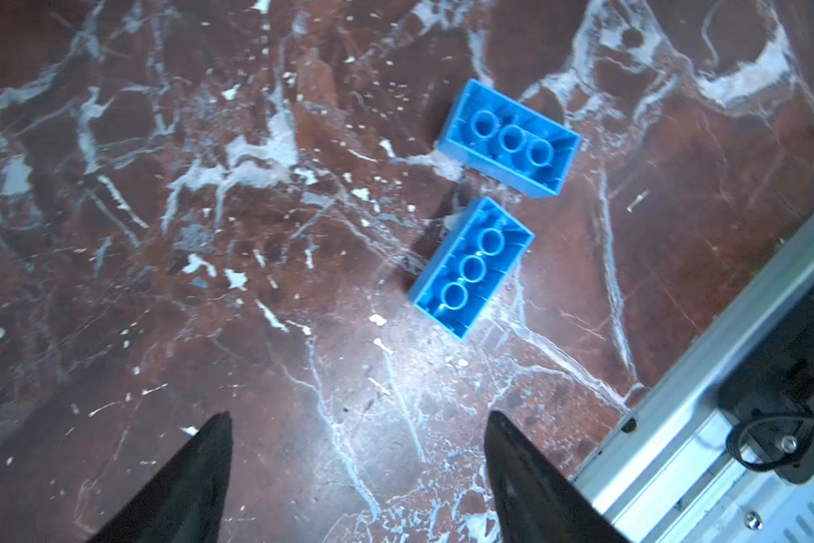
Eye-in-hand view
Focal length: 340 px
Q1. Where is the blue lego at (477,254) relative to my fingertips, in my own frame (centimetres)?
A1. Right by 6 centimeters, up by 0 centimeters, forward by 9 centimeters.

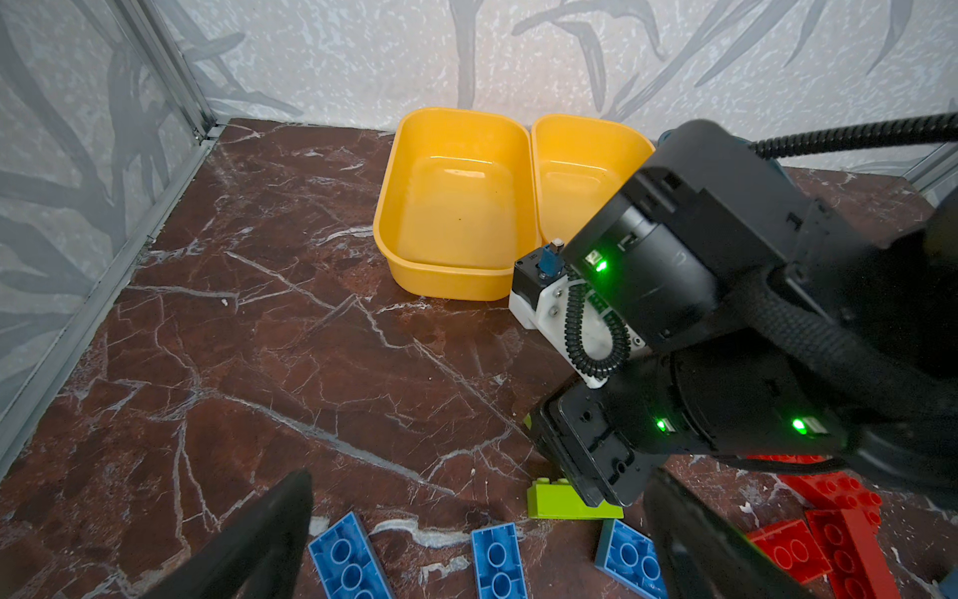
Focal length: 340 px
Q2. Where is the blue brick at (341,550) relative to my fingertips, in my own frame (centimetres)?
A2. Left by 9 centimeters, down by 16 centimeters, forward by 7 centimeters.

